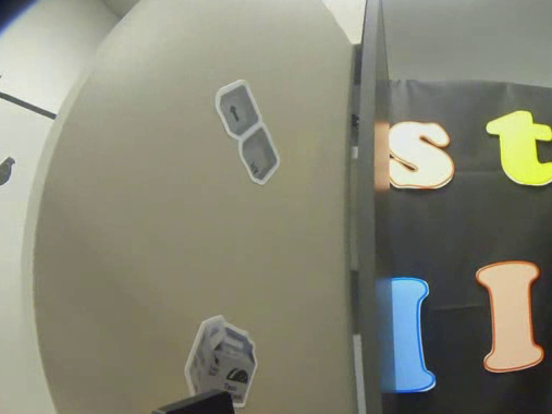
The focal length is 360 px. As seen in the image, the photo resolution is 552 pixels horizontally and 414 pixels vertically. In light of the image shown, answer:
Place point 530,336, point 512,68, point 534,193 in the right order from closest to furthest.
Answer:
point 530,336, point 534,193, point 512,68

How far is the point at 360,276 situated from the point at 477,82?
962 mm

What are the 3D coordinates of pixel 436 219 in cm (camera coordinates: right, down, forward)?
(36.7, 2.5, 74.3)

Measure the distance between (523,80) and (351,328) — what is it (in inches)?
43.14

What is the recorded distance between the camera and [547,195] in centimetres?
69.0

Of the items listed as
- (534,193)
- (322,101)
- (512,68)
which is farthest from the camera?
(512,68)

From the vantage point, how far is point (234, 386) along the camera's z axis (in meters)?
0.12

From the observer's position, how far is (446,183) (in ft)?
2.53

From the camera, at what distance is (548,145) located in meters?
0.74

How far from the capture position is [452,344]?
626 mm

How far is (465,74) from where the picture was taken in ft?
3.02

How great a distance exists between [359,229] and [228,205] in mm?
162

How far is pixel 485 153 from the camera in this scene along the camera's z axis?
0.78 meters

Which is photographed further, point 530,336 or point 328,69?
point 530,336

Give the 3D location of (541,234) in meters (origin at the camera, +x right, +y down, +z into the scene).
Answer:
(0.632, 0.048, 0.659)

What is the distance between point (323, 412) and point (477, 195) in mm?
746

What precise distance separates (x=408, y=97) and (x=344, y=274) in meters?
0.85

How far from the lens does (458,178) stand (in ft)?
2.53

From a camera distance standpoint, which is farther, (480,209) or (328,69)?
(480,209)

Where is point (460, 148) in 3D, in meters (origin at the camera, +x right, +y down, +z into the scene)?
(0.456, -0.193, 0.806)

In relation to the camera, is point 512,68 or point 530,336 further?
point 512,68

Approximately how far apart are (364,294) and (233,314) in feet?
0.52

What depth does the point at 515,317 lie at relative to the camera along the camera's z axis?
607 millimetres
